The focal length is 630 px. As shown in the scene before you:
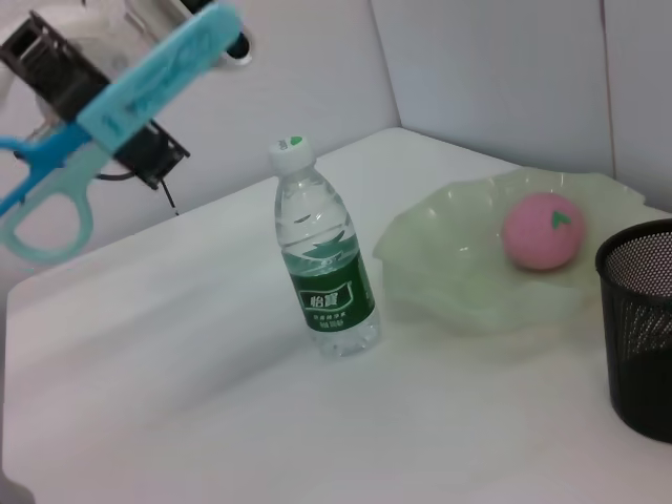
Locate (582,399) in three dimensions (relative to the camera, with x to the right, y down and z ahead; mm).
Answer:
(155, 95, 414)

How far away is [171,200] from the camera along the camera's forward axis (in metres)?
0.92

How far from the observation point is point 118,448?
491 mm

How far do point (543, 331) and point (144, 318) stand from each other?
15.79 inches

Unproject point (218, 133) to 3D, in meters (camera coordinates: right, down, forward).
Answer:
(-0.176, -0.169, 0.905)

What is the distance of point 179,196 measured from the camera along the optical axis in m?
0.92

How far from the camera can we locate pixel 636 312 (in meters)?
0.34

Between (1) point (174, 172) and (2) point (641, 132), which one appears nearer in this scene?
(2) point (641, 132)

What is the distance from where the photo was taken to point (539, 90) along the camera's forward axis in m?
0.69

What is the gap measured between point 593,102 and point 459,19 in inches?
8.25

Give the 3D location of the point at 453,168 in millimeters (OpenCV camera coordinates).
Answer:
(138, -106, 795)

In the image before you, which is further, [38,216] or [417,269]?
[38,216]

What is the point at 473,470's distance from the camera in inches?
15.26

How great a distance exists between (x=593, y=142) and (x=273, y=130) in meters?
0.46

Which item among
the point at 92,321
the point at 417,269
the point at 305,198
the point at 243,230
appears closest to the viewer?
the point at 305,198

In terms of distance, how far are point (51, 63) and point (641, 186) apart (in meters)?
0.53

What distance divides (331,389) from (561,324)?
18.0 centimetres

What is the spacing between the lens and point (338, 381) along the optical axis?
0.49 metres

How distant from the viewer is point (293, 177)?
456 mm

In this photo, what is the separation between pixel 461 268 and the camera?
0.58 m

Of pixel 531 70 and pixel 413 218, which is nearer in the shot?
pixel 413 218

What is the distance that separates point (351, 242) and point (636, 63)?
12.12 inches

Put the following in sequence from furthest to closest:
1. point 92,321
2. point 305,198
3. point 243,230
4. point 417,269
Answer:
1. point 243,230
2. point 92,321
3. point 417,269
4. point 305,198
